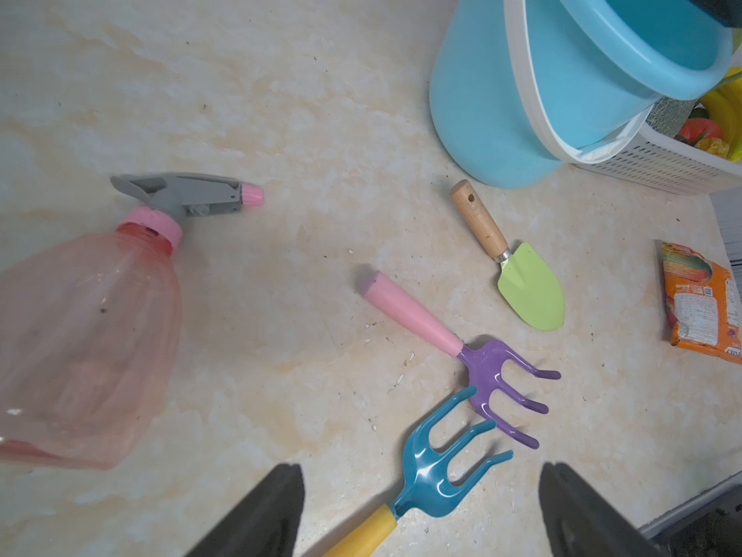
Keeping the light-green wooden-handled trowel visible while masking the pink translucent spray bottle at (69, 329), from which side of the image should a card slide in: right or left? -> Left
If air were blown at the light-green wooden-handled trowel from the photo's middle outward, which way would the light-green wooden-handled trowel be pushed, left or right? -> Right
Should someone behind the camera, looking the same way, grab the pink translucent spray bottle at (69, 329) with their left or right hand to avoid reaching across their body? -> Left
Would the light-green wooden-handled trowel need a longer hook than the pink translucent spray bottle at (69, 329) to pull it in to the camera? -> Yes
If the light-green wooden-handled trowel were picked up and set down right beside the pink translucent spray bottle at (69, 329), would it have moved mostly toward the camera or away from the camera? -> Toward the camera
